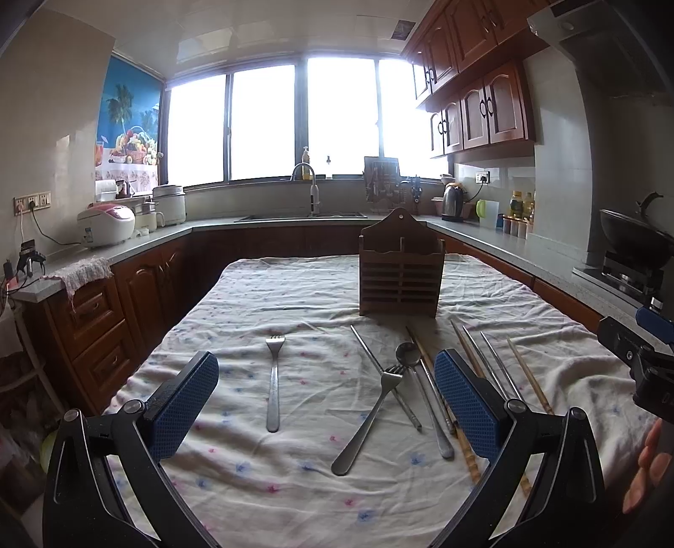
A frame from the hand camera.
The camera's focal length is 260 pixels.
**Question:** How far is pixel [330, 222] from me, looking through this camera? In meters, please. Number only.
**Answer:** 1.43

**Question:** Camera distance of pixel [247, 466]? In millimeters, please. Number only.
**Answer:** 169

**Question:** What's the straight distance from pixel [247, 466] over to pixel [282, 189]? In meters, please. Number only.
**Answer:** 1.97

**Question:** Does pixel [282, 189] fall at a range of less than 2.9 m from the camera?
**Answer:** Yep

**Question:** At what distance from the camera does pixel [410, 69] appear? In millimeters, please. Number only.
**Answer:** 1695

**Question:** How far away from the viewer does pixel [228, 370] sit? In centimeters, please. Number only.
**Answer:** 30

